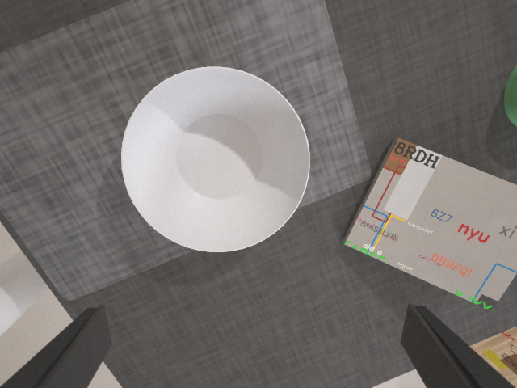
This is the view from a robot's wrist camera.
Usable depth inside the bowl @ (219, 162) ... 5.8 cm
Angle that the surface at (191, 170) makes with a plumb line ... 90 deg
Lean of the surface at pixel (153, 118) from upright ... 33 deg
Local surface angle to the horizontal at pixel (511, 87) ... 90 deg
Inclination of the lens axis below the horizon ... 73 deg
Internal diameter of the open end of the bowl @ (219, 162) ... 17.2 cm
